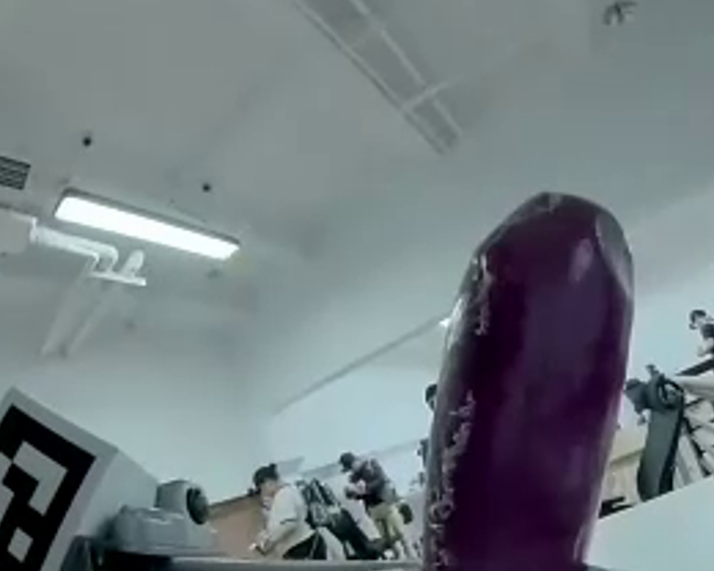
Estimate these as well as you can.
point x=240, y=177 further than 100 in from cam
yes
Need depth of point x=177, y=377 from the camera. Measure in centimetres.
448.3 cm
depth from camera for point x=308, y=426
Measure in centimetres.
525.8 cm
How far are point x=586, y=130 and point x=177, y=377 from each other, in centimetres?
464.4 cm
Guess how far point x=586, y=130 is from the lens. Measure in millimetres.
3226 mm
